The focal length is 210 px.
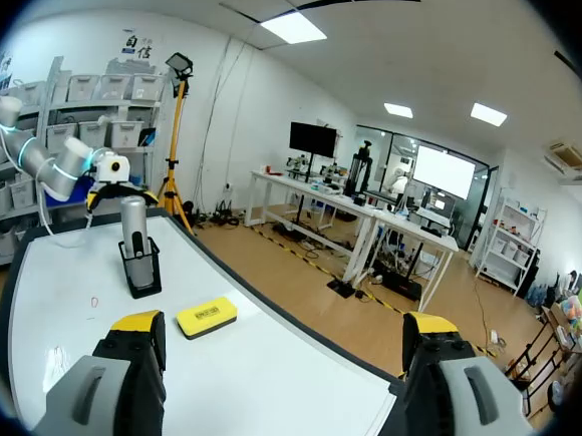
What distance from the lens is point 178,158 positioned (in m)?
2.22

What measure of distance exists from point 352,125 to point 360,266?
16.038ft

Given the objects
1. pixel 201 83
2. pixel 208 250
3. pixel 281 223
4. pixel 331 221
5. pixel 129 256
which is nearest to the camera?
pixel 129 256

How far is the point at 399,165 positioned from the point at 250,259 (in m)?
4.87

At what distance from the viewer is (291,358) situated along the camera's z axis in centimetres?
29.8

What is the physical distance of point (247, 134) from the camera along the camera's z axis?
2947 millimetres

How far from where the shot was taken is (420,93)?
265.6cm

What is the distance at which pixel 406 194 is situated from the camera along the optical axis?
2.04 metres

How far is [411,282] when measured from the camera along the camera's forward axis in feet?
6.72

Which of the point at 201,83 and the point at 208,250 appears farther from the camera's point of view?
the point at 201,83

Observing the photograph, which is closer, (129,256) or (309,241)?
(129,256)

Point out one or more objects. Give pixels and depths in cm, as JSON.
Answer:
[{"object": "eraser", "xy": [205, 317], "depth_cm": 31.2}]

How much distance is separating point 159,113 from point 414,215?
250.4 centimetres

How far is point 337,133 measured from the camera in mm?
2300

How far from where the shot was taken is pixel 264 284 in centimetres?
171.5

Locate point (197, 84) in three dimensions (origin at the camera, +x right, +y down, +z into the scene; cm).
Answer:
(-112.4, -164.2, 202.3)

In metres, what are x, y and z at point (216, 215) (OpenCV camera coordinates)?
(-1.013, -0.031, 2.752)

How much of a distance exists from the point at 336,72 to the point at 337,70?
0.11m
